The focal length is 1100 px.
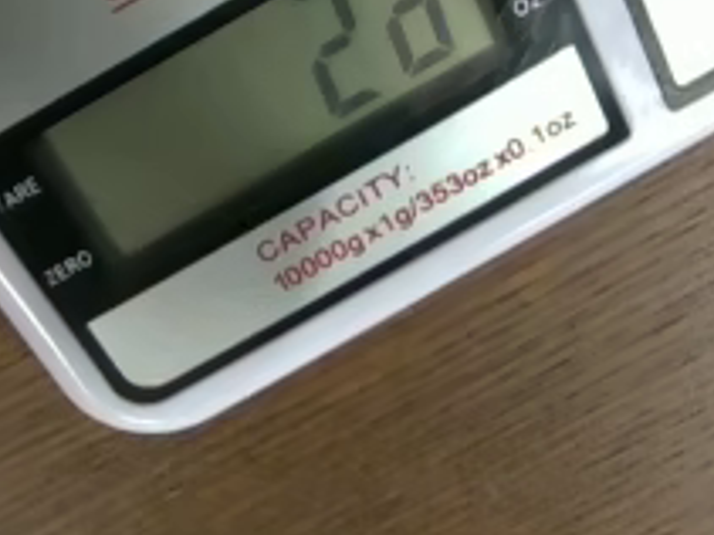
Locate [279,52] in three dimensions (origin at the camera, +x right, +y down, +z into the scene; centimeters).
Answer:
(-0.9, -2.3, 11.8)

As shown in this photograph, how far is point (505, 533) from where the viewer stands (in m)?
0.169

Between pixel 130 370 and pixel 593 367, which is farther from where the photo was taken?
pixel 593 367

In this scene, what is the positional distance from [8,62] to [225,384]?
47mm

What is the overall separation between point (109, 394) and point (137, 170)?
0.028 meters

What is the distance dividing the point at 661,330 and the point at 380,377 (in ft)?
0.134

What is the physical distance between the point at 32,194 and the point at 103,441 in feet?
0.151

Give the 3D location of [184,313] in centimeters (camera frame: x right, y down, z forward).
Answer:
(-2.0, 0.5, 12.8)

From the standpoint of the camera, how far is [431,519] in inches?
6.50

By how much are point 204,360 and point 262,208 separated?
2.0 cm

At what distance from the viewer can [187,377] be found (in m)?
0.132

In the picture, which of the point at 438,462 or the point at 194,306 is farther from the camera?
the point at 438,462

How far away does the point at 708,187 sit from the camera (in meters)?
0.156

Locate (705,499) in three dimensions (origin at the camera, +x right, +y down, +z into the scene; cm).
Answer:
(5.2, 3.4, 17.3)

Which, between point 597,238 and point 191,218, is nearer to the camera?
point 191,218

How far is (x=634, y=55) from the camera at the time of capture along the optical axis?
129mm

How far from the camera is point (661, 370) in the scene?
16.4 centimetres

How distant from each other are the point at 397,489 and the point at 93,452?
0.143 feet

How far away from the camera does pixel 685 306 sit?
0.162 meters

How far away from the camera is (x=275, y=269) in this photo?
0.129 metres

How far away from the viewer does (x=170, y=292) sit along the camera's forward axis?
12.7 cm
